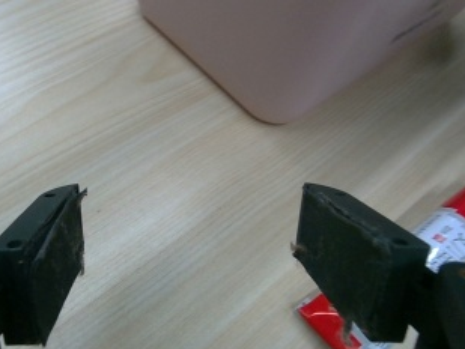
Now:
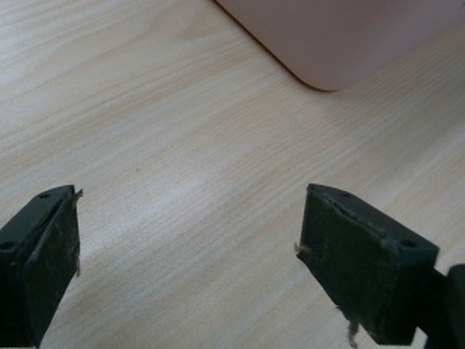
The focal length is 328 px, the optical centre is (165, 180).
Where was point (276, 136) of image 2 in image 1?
[228, 170]
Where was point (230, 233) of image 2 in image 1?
[184, 265]
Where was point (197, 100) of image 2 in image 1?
[156, 140]
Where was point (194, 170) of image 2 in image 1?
[152, 207]
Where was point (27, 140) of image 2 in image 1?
[0, 188]
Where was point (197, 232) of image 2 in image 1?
[153, 265]
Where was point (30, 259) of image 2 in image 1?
on the gripper
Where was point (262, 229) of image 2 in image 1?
[213, 259]
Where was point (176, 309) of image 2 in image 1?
[132, 338]
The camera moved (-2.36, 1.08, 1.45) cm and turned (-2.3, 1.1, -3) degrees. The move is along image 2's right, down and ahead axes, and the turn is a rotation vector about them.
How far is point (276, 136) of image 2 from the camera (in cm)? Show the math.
In image 1: (228, 170)
Lens distortion: small
Corrected for the turn = (228, 170) rotated by (2.3, -1.1, 3) degrees = (222, 160)
Shift in x = 222 − 276 = -54 px
Pixels from centre = 222 − 165 = 57 px
Depth = (focal length × move right − pixels from centre × move ahead) ÷ shift = (328 × (-2.36) − 57 × 1.45) ÷ (-54) = (-774.08 − 82.65) ÷ (-54) = -856.73 ÷ (-54) = 15.9 cm
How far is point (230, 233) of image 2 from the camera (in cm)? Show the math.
In image 1: (184, 265)
Lens distortion: small
Corrected for the turn = (184, 265) rotated by (2.3, -1.1, 3) degrees = (173, 252)
Shift in x = 173 − 230 = -57 px
Pixels from centre = 173 − 165 = 8 px
Depth = (focal length × move right − pixels from centre × move ahead) ÷ shift = (328 × (-2.36) − 8 × 1.45) ÷ (-57) = (-774.08 − 11.6) ÷ (-57) = -785.68 ÷ (-57) = 13.8 cm
